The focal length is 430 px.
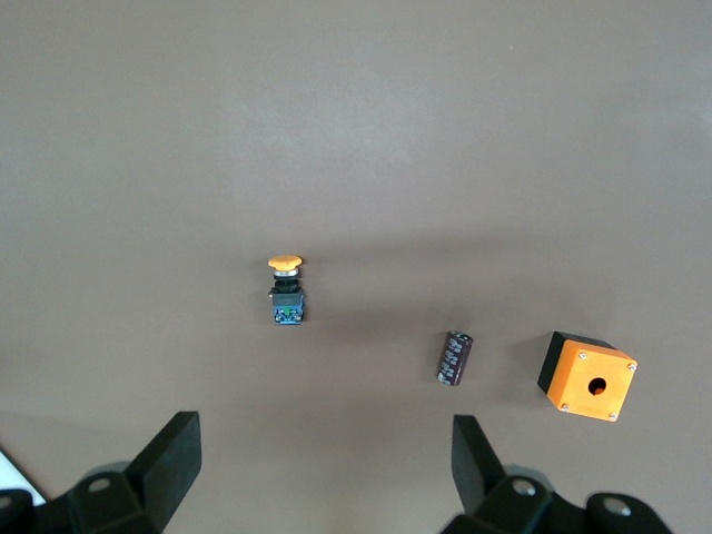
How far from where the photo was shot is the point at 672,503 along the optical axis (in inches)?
23.25

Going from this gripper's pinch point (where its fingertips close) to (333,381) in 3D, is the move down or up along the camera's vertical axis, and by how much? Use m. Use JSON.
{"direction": "down", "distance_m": 0.086}

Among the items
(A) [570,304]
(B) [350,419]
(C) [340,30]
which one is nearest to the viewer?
(C) [340,30]

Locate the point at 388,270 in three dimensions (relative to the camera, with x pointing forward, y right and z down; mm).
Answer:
(527, 37, 3)

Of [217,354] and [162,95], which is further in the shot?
[217,354]

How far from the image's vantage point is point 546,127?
49.0cm

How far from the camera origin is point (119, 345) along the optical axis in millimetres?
549

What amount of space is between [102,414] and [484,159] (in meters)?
0.588

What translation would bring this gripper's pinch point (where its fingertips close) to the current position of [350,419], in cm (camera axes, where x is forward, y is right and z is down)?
(40.5, 0.0, 14.0)

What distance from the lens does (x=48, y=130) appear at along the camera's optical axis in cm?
49.6

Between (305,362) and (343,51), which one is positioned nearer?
(343,51)

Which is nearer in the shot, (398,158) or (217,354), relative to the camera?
(398,158)

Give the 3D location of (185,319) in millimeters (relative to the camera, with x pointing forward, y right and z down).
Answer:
(542, -219, 65)

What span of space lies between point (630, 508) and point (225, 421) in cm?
55.3

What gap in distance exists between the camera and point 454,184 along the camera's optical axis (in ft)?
1.656

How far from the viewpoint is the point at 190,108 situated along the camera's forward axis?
19.28 inches

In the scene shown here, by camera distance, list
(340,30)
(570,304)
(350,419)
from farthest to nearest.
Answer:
(350,419) → (570,304) → (340,30)

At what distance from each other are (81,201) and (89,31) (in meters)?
0.190

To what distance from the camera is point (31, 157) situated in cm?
50.2

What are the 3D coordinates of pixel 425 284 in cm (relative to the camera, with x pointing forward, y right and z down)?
(53.0, 8.2, 1.9)

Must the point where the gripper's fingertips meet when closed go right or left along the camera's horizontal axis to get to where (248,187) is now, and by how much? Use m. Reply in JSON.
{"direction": "left", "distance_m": 0.119}

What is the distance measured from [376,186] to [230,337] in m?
0.263

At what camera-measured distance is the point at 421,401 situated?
0.562 m

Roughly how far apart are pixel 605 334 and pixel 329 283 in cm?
35.5

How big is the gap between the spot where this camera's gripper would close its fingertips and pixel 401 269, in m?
0.372

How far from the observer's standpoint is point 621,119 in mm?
488

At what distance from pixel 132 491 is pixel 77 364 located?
21.38 inches
